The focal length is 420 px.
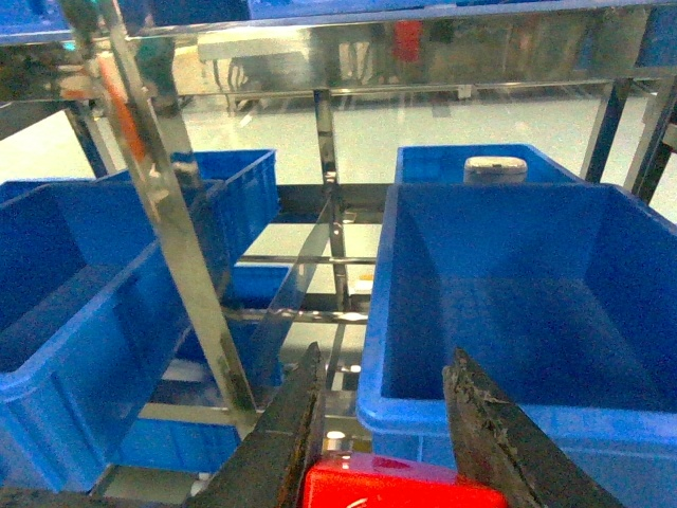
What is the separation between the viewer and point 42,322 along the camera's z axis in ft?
2.256

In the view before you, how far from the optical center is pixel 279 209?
1.161 metres

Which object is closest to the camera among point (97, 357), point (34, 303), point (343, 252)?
point (97, 357)

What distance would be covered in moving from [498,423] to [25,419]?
0.437 m

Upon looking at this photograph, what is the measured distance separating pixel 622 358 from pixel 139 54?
63.7 cm

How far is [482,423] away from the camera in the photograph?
7.6cm

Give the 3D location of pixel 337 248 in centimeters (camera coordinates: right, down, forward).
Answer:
(-2.7, -3.7, 113.4)

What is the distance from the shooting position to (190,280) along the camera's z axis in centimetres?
39.3

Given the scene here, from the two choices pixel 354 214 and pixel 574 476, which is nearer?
pixel 574 476

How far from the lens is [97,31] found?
10.45 inches

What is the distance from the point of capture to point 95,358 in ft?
1.405

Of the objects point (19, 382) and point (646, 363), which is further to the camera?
point (646, 363)

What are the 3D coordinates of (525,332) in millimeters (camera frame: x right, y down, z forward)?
(259, 104, 613)

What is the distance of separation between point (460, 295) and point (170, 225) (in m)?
0.487

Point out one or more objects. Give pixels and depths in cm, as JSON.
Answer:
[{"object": "red block", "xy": [402, 484], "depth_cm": 7.1}]

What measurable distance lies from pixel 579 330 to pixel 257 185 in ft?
2.374

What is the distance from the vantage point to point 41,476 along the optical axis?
40.5 cm

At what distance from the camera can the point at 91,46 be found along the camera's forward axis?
271 millimetres
